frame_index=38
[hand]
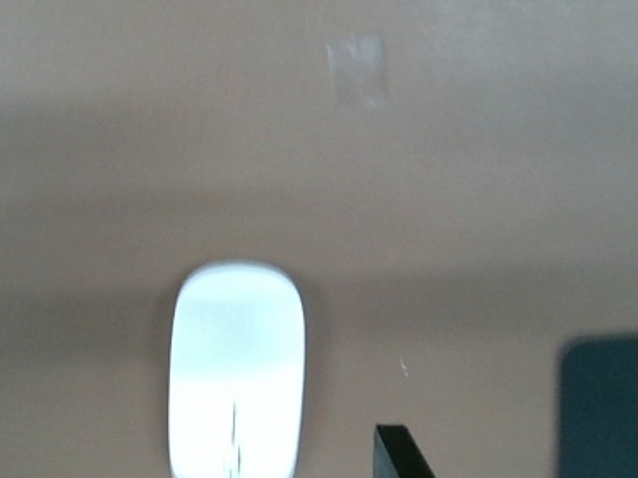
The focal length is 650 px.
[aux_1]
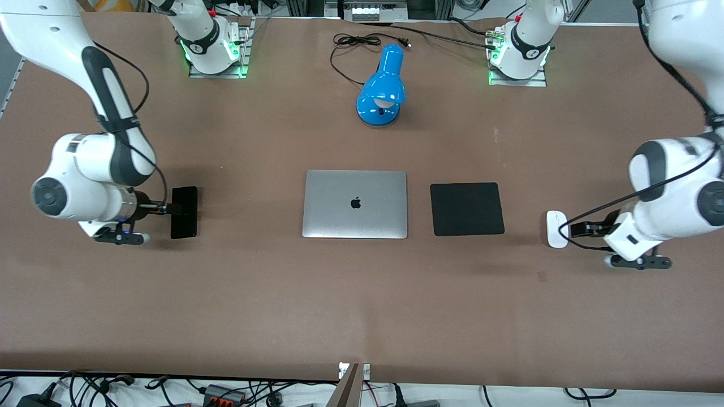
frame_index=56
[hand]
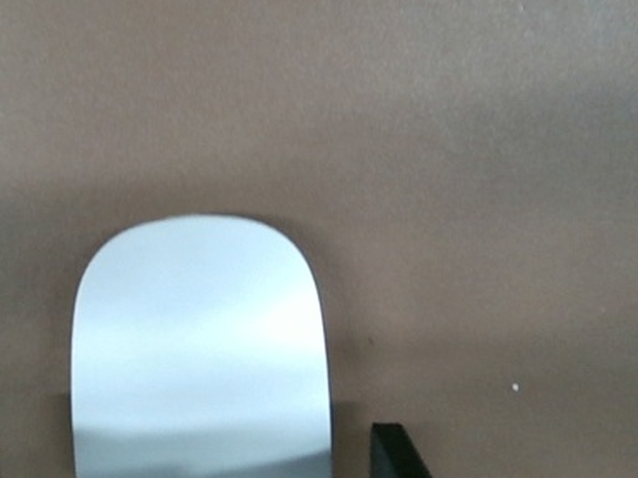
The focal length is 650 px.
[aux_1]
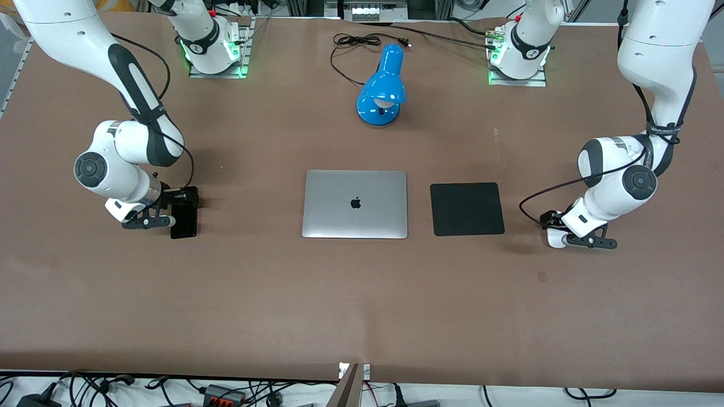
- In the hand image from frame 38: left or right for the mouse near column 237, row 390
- right
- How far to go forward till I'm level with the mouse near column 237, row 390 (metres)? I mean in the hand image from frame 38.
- approximately 0.125 metres
